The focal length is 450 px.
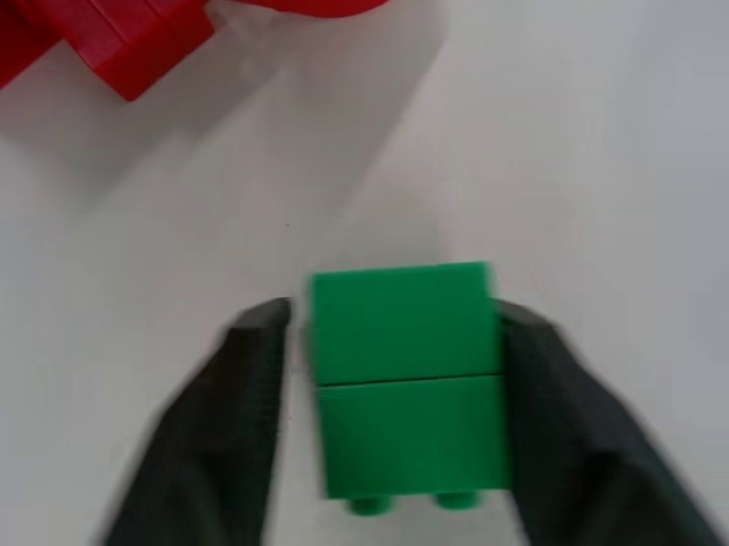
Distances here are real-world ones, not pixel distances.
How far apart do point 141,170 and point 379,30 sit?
0.069 m

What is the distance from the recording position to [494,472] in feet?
0.258

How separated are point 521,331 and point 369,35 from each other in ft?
0.270

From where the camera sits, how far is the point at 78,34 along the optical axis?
0.295 feet

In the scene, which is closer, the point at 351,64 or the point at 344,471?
the point at 344,471

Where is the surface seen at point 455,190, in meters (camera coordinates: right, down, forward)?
(0.024, -0.020, 0.112)

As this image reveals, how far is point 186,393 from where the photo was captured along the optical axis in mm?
70

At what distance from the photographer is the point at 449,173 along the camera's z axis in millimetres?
112

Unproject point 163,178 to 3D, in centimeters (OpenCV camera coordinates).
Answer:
(-4.8, -2.3, 11.1)

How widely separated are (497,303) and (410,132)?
0.160 feet

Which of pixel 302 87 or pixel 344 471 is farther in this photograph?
pixel 302 87

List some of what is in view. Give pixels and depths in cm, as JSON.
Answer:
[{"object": "block", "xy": [404, 375], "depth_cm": 8.0}]

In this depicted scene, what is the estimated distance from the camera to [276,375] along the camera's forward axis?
0.086m

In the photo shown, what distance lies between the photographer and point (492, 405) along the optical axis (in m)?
0.080

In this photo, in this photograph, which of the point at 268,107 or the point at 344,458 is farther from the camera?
the point at 268,107

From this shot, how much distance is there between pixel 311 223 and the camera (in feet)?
0.367

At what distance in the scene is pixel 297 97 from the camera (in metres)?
0.113

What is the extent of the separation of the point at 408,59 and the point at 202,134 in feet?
0.181
